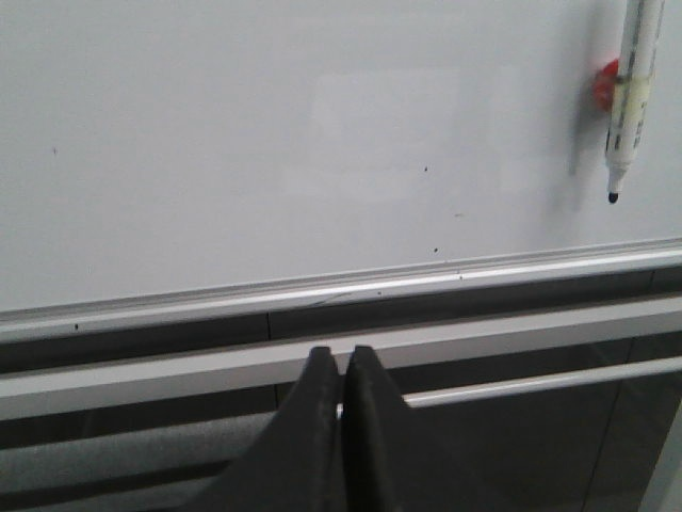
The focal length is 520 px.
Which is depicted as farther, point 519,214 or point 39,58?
point 519,214

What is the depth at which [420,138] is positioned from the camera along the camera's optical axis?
269mm

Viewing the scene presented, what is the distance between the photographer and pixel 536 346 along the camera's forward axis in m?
0.344

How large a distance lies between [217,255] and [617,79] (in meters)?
0.217

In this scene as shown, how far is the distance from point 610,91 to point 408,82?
9.9 cm

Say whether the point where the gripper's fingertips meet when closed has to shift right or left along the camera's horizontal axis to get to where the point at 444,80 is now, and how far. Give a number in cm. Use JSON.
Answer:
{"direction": "right", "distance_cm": 5.1}

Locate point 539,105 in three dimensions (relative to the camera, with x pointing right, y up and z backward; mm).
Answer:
(101, 66, -271)

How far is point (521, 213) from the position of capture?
0.300 m

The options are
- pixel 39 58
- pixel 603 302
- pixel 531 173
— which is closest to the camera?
pixel 39 58

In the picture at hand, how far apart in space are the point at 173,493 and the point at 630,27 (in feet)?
1.245

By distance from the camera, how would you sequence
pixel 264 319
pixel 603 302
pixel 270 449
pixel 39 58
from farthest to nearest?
pixel 603 302
pixel 264 319
pixel 39 58
pixel 270 449

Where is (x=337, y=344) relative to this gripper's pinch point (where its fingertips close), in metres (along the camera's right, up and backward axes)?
(-0.002, -0.035, -0.209)

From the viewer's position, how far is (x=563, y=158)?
0.943 feet

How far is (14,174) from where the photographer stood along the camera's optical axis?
24.6cm

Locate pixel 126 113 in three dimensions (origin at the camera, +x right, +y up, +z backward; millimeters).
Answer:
(-98, 55, -241)

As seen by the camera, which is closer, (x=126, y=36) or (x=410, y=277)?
(x=126, y=36)

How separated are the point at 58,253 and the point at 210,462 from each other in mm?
172

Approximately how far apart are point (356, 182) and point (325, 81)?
0.054 m

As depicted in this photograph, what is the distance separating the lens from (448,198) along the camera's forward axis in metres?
0.288

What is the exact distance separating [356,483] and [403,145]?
0.208 m

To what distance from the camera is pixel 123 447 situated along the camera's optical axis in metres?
0.337

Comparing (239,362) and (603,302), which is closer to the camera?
(239,362)

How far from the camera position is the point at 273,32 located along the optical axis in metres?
0.234

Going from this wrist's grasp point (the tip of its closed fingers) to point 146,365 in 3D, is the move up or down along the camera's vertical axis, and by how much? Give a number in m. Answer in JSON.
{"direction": "down", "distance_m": 0.044}

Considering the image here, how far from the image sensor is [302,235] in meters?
0.284

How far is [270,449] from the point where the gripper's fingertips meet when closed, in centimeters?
4.4

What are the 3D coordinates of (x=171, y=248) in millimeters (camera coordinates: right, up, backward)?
(-89, -7, -275)
